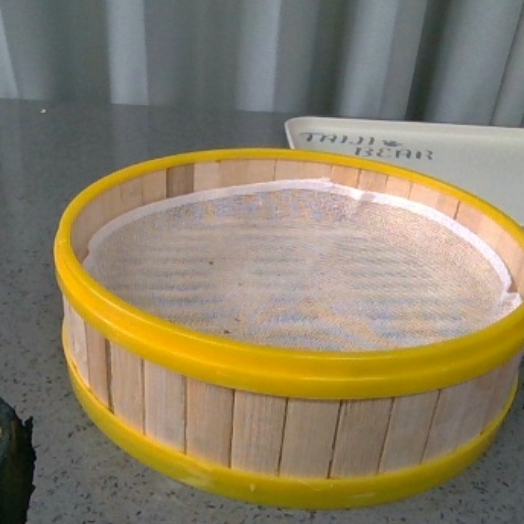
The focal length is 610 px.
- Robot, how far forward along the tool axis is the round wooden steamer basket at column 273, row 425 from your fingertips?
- 0.080 m
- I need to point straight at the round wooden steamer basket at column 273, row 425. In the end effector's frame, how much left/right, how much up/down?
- 0.007 m to the right, then 0.062 m down
